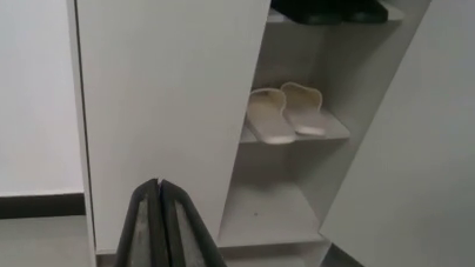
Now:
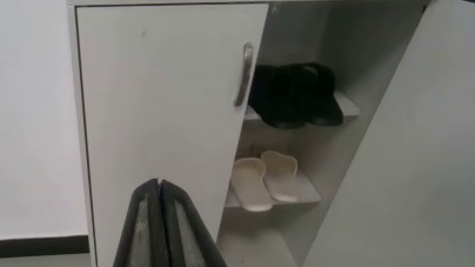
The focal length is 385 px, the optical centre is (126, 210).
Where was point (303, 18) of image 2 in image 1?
out of view
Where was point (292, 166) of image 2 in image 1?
[316, 100]
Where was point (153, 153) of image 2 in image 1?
[159, 51]
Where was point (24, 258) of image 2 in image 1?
[12, 219]
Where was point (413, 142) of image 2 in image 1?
out of view
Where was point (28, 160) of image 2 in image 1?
[15, 98]
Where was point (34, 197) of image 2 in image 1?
[23, 145]
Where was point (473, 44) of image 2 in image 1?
out of view
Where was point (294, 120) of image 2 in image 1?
[328, 16]
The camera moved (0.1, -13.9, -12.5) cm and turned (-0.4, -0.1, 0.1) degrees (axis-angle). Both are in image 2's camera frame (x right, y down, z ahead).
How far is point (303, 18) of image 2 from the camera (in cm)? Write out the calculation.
Match in image 1: out of view, so can't triangulate
Estimated depth ≈ 86.3 cm
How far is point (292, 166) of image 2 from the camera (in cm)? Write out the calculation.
Match in image 1: (316, 100)
Lens distortion: small
Corrected for the turn = (316, 100) rotated by (0.4, 0.1, -0.1) degrees = (317, 97)
Shift in y = 97 - 166 = -69 px
Pixels from centre = 97 - 210 = -113 px
Depth = (focal length · move down - pixels from centre · move ahead) / shift = (385 · (-13.9) - (-113) · (-12.5)) / (-69) = (-5351.5 - 1412.5) / (-69) = -6764 / (-69) = 98.0 cm
